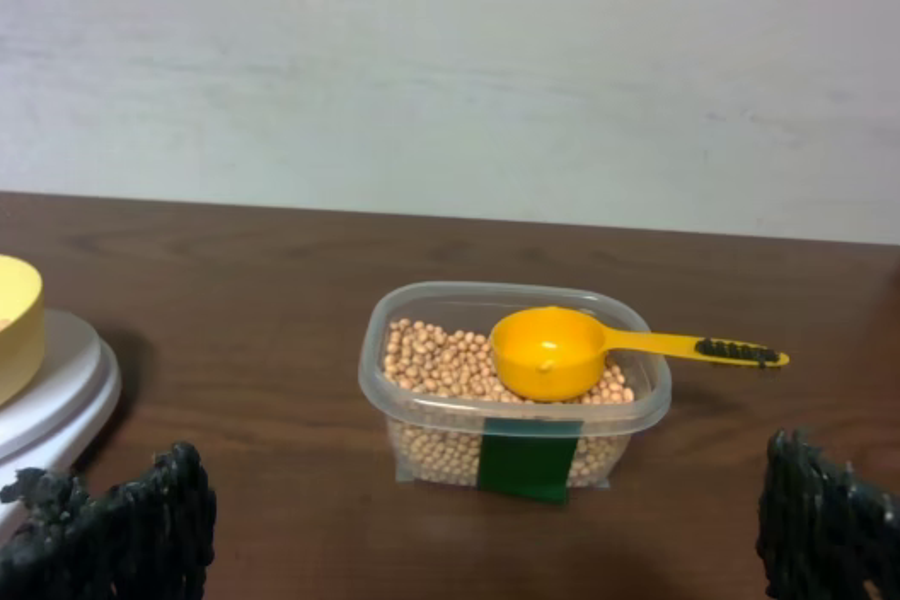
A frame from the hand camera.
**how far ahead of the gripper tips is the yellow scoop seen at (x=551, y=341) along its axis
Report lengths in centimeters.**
roughly 19.4 cm

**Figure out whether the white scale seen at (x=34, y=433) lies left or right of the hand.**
left

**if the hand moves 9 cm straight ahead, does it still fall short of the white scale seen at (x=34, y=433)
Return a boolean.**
true

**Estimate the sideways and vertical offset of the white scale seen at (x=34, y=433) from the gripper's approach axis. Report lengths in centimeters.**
left 22.1 cm; down 10.2 cm

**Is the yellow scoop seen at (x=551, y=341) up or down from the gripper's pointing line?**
down

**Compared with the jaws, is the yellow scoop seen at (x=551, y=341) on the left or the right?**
right

